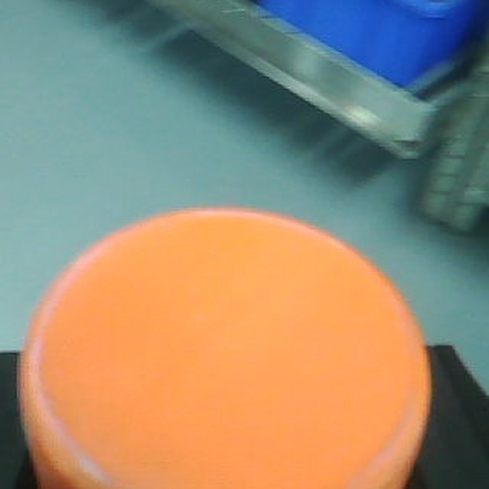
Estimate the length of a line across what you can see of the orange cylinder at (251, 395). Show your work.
Actual span ≈ 4.8 cm
Opposite edges: (20, 395), (430, 395)
Span in pixels = 430 - 20 = 410 px
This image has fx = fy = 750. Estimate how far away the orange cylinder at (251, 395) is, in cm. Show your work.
Depth = focal length × actual span / span in pixels = 750 × 4.8 / 410 = 8.8 cm
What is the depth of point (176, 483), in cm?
7.9
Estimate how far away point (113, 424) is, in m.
0.084
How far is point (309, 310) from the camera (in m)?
0.098
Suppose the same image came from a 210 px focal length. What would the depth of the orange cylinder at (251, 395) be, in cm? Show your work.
Depth = focal length × actual span / span in pixels = 210 × 4.8 / 410 = 2.5 cm
